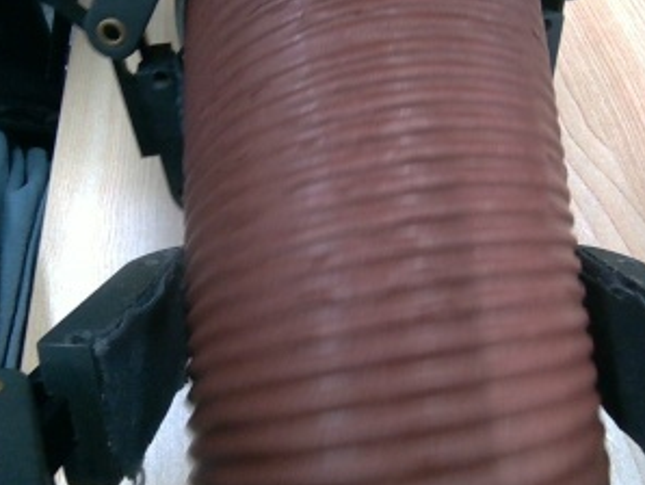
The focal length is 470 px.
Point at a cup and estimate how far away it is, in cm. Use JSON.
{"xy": [379, 256], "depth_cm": 5.8}
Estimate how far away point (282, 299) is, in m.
0.061
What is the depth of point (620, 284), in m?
0.078
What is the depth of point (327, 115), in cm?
6.3
